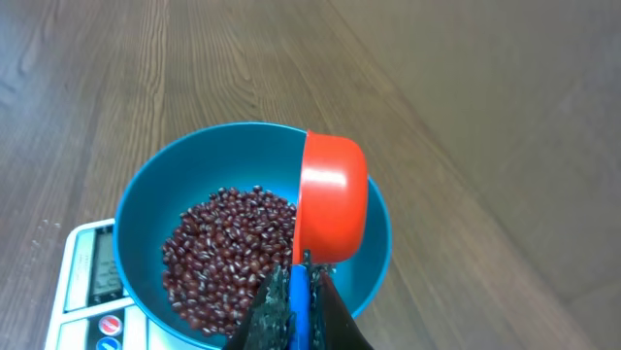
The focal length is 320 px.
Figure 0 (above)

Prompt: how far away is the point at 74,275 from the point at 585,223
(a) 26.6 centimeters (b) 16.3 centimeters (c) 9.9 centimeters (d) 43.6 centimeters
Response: (d)

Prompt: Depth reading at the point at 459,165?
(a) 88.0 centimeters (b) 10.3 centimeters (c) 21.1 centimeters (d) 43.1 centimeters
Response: (d)

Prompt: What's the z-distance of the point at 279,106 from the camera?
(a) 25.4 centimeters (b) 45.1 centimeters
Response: (b)

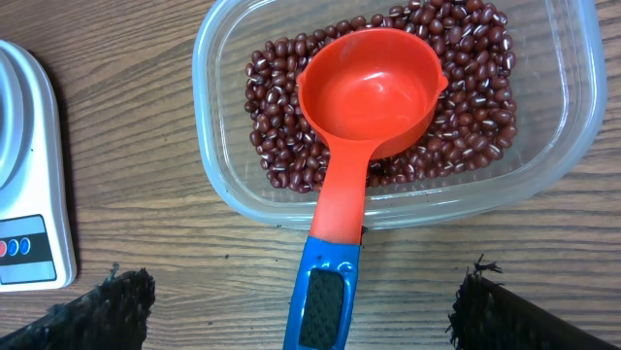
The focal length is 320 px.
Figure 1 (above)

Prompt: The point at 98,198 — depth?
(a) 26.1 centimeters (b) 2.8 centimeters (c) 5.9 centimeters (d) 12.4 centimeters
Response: (a)

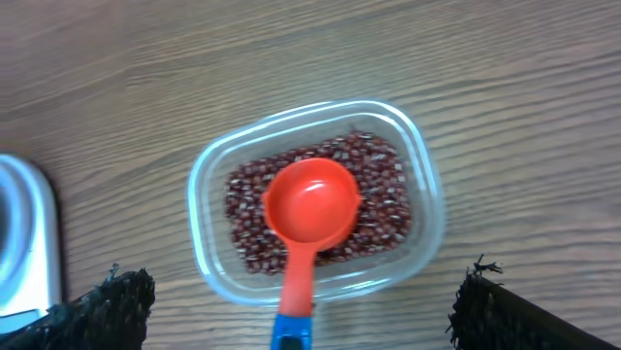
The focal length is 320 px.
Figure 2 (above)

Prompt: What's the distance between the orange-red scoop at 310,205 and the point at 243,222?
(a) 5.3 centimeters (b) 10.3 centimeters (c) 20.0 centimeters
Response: (a)

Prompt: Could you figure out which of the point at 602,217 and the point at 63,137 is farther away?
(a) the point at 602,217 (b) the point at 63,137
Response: (b)

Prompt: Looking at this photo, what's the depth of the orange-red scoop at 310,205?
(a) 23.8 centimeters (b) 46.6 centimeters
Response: (a)

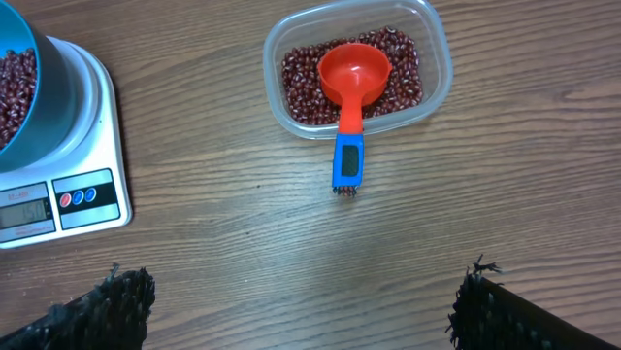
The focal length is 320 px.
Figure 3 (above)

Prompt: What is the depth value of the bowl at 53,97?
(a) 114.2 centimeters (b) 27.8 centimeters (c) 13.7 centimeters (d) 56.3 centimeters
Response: (b)

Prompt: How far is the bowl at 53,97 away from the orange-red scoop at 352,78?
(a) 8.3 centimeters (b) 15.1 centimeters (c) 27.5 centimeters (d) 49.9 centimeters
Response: (c)

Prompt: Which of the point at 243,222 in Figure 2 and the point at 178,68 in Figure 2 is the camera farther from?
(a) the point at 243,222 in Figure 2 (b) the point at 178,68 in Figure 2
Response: (b)

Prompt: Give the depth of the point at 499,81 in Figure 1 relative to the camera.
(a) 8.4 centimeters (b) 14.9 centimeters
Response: (b)

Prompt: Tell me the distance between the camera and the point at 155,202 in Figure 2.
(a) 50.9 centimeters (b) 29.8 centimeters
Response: (b)

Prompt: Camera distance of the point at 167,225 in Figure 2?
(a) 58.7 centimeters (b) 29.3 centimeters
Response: (b)

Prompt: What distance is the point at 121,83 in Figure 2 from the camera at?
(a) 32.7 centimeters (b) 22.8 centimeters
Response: (a)

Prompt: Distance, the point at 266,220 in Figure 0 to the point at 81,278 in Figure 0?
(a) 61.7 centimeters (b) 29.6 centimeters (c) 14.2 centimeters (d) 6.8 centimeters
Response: (c)

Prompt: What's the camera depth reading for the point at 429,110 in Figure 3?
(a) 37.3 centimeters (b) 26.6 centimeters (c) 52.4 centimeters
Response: (b)

